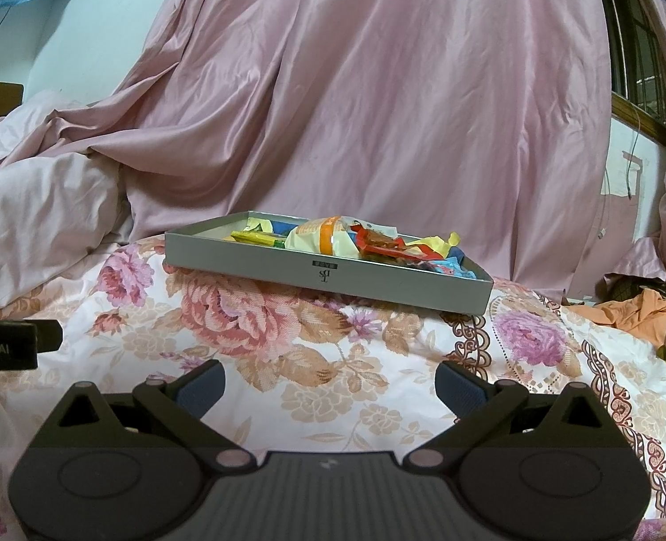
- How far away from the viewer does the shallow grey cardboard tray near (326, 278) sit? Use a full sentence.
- The scene depth at the shallow grey cardboard tray near (326, 278) is 311 millimetres.
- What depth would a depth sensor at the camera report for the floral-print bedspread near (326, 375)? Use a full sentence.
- From the lens, the floral-print bedspread near (326, 375) is about 293 millimetres away.
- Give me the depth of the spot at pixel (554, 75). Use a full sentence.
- The distance from the camera to the spot at pixel (554, 75) is 525 millimetres.
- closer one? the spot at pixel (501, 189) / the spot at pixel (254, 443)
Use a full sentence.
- Comparing how far the spot at pixel (501, 189) and the spot at pixel (254, 443) are from the camera, the nearer is the spot at pixel (254, 443).
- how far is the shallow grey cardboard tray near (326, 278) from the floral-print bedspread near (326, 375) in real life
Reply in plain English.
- Straight-line distance, the floral-print bedspread near (326, 375) to the shallow grey cardboard tray near (326, 278): 91 millimetres.
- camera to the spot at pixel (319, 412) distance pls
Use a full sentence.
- The depth of the spot at pixel (319, 412) is 247 millimetres.
